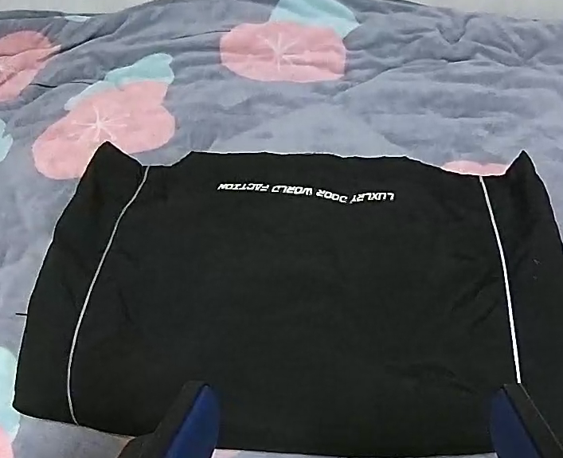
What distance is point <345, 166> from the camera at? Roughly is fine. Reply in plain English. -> Approximately 506 mm.
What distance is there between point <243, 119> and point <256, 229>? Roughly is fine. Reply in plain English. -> I'd say 282 mm.
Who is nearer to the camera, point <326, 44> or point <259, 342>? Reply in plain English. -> I'd say point <259, 342>.
